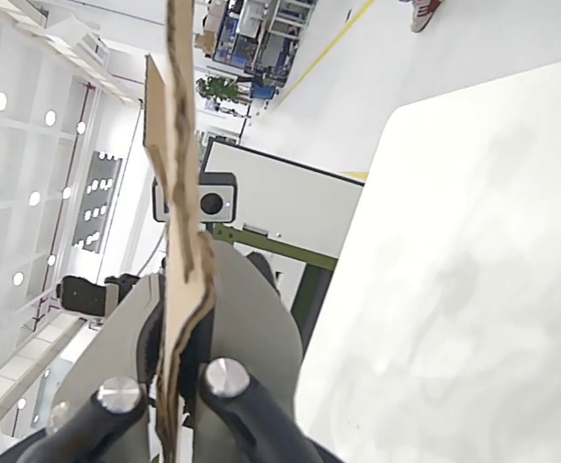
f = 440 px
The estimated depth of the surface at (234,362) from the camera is 0.085 meters.
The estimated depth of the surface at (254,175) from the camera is 1.618 meters.
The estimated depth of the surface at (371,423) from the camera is 0.424 meters.
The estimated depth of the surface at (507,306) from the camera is 0.309 meters.
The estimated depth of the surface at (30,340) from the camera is 5.993 meters.
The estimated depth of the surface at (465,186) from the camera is 0.399 meters.
